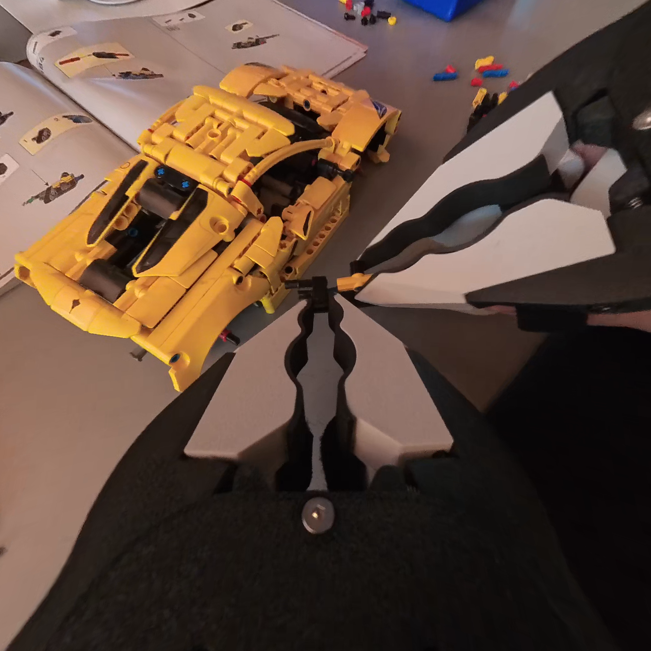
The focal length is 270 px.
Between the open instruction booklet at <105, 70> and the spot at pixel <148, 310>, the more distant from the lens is the open instruction booklet at <105, 70>.
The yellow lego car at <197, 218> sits one hundred thirty-one millimetres from the camera.
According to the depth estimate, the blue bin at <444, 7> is three hundred five millimetres from the camera.
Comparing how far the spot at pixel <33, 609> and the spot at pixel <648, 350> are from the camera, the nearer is the spot at pixel <33, 609>.
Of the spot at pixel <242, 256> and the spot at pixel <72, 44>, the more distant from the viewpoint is the spot at pixel <72, 44>.
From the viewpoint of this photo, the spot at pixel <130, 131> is two hundred twelve millimetres away.
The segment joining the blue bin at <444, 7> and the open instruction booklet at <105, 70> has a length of three hundred fifty-six millimetres.
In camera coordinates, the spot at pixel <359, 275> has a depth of one hundred forty-eight millimetres.
